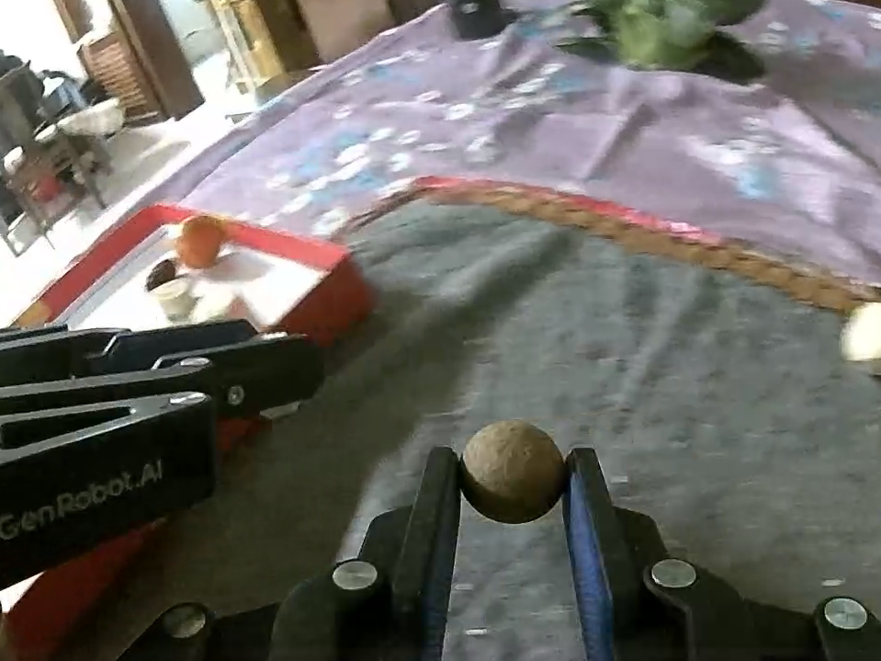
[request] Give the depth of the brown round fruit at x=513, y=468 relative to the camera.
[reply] 110 mm
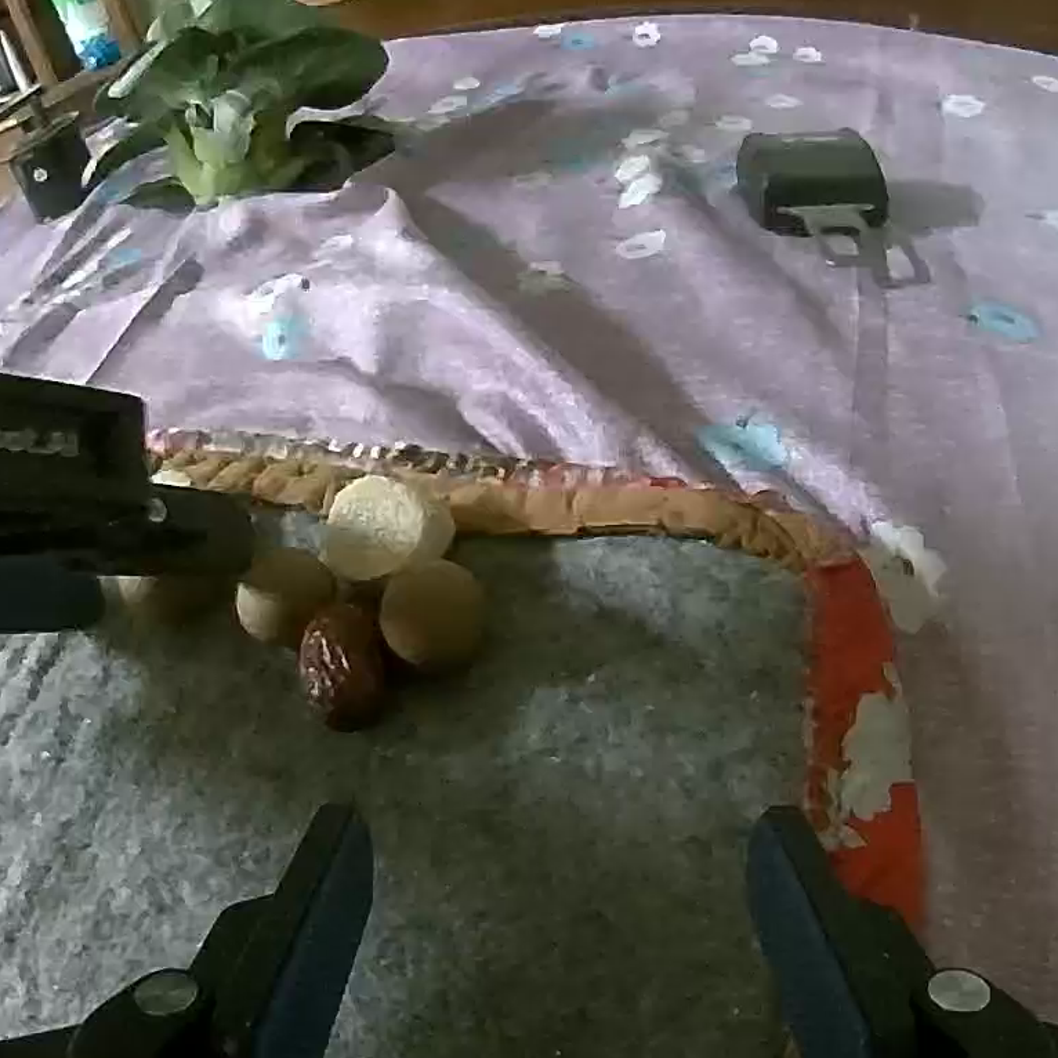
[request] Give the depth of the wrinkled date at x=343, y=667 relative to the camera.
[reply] 162 mm
